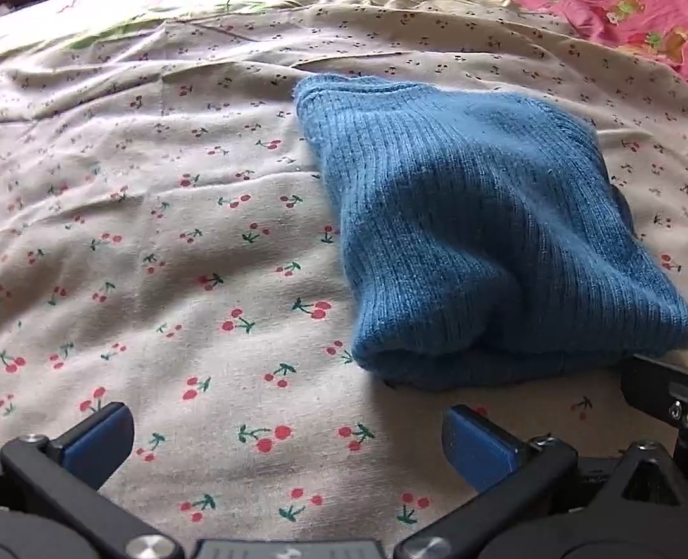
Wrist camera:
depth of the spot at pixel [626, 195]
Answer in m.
approx. 0.282 m
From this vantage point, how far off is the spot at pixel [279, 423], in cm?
approx. 16.7 cm
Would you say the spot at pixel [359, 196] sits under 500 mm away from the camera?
yes
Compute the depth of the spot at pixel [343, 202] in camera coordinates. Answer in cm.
approx. 22.0 cm
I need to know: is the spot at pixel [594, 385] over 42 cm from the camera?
no
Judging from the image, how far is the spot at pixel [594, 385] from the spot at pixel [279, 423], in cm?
approx. 13.6 cm
